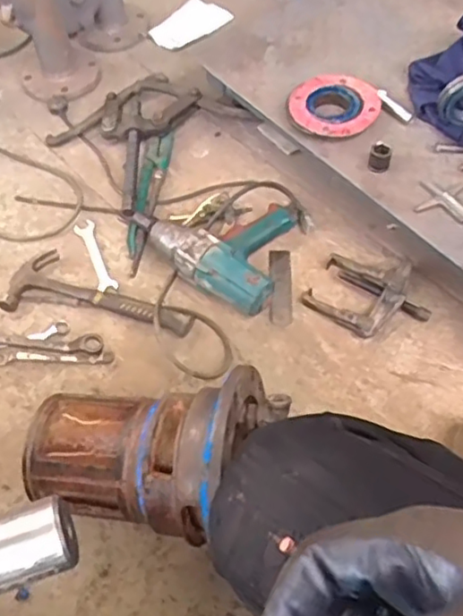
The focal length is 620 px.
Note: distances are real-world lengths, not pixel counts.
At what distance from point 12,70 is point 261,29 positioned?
0.561 m

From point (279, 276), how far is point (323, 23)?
0.553 m

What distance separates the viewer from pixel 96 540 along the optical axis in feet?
2.656

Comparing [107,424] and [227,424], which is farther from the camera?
[107,424]

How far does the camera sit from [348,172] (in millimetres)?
1030

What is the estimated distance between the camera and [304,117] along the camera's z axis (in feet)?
3.446

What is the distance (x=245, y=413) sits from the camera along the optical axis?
0.723 meters

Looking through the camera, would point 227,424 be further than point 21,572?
Yes

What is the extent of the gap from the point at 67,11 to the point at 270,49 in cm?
42.6

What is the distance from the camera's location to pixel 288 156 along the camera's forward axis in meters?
1.175

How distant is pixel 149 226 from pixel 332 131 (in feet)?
1.124

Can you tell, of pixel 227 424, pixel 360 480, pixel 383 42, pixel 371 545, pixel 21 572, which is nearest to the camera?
pixel 371 545

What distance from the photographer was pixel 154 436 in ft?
2.312

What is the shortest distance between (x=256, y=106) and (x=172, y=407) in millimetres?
653

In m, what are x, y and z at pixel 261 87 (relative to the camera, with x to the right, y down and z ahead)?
(0.055, -0.409, 1.151)

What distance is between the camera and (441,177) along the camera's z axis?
3.286 feet

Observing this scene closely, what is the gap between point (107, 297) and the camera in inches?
39.19

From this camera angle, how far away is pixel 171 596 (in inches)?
30.55

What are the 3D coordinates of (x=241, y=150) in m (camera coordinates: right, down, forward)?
(0.018, -0.306, 1.207)

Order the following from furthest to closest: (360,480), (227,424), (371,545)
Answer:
(227,424) > (360,480) > (371,545)

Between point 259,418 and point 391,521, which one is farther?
point 259,418

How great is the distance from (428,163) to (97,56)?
0.770m

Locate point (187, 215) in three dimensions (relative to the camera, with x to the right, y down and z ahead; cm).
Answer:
(-7.9, -16.4, 109.8)
